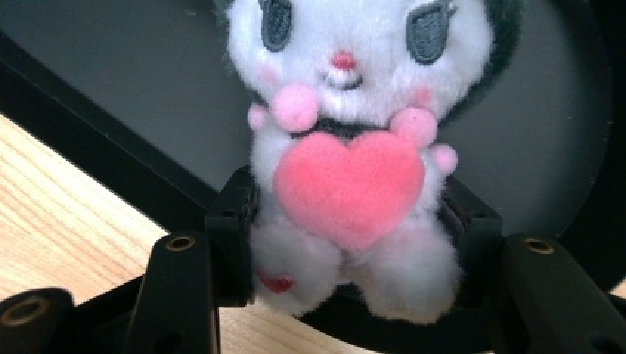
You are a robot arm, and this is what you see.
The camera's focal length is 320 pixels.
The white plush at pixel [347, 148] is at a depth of 6 cm.
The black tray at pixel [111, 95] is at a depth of 12 cm.
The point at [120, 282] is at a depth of 13 cm.
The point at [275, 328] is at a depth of 13 cm.
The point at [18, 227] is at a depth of 13 cm.
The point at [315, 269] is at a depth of 6 cm.
